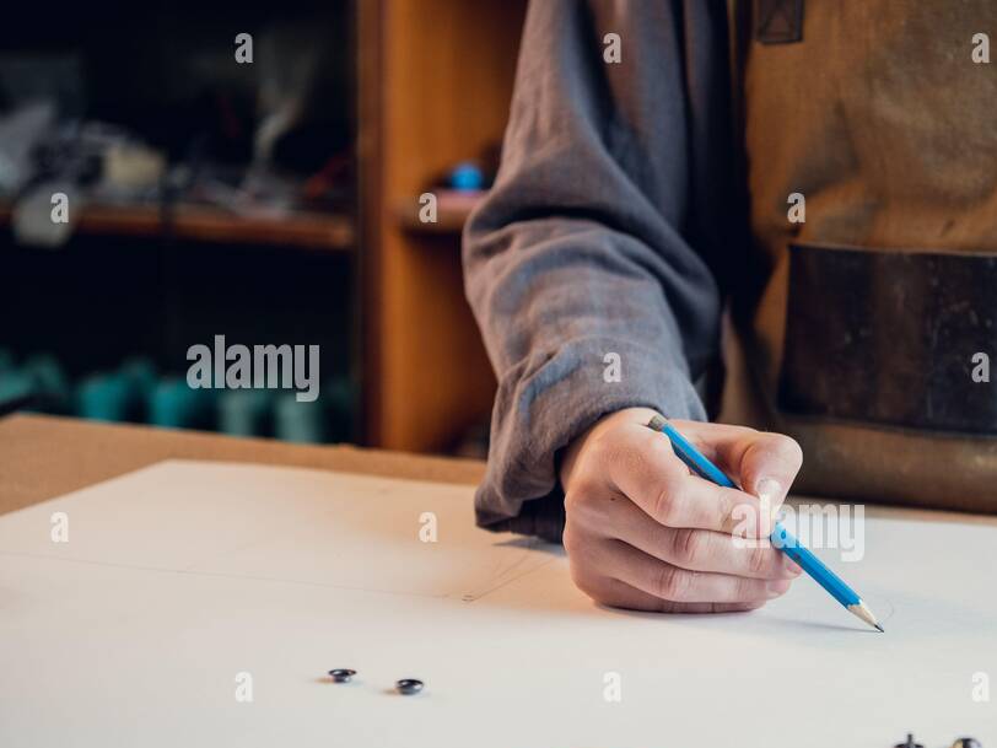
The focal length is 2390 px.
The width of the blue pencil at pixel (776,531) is 0.8 cm.
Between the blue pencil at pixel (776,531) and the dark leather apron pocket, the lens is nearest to the blue pencil.
